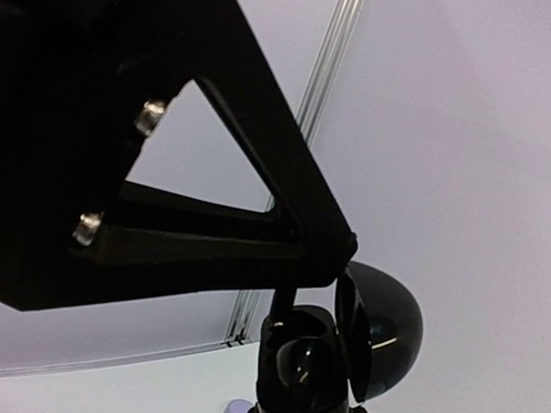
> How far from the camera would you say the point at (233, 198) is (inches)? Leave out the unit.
25.8
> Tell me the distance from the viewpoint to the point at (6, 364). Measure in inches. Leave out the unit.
18.0
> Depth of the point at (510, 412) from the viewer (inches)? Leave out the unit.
15.2
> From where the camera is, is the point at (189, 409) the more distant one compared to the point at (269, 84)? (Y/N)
Y
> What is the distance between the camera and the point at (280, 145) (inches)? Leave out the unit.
2.8
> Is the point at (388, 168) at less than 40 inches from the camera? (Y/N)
Y
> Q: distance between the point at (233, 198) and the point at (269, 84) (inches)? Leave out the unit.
23.5
